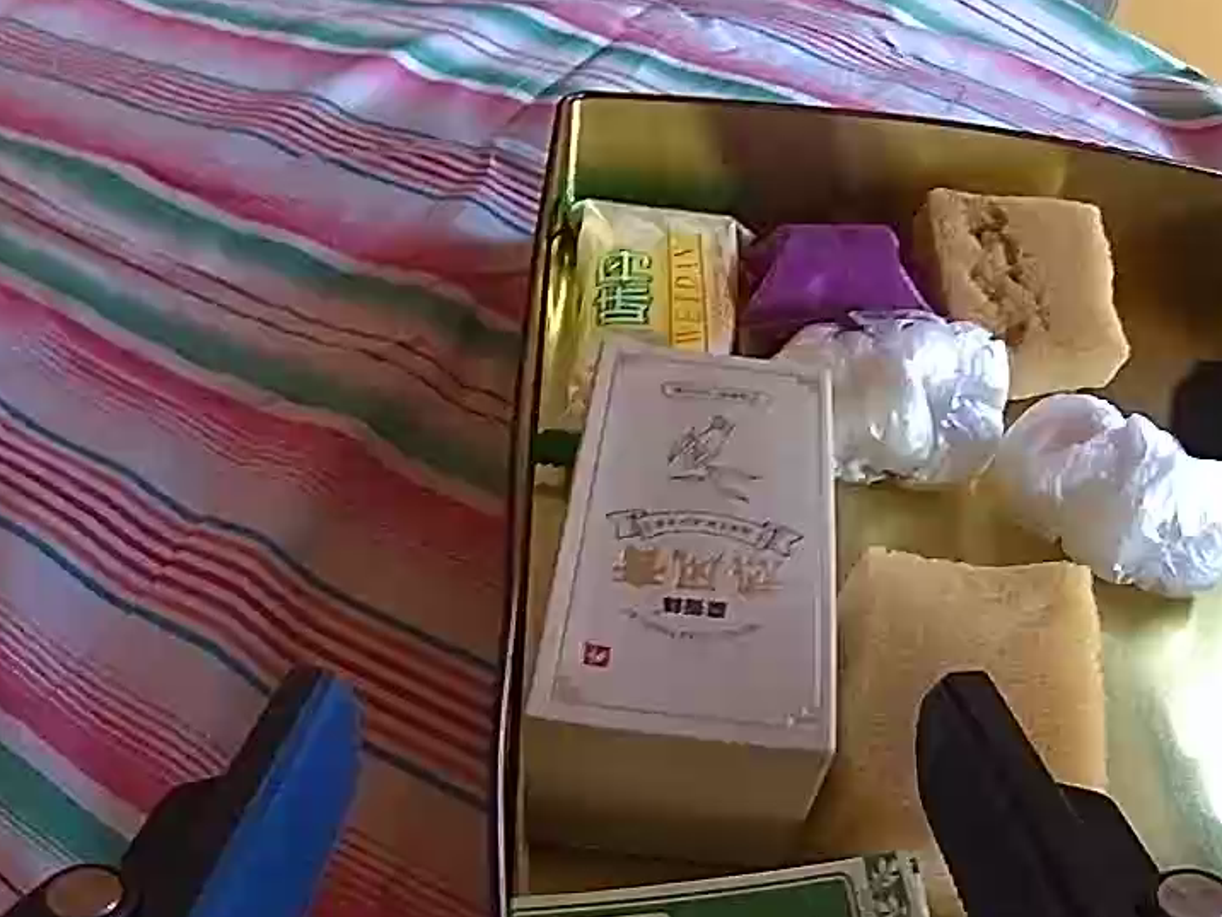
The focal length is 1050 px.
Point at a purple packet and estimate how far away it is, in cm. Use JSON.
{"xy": [830, 280], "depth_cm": 28.5}
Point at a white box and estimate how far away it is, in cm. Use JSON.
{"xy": [685, 579], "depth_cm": 18.3}
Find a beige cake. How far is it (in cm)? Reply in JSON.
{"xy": [1026, 289], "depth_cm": 29.7}
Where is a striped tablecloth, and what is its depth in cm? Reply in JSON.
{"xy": [45, 238], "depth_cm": 31.0}
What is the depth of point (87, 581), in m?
0.22
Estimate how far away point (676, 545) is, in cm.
18.9
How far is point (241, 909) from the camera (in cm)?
7.9
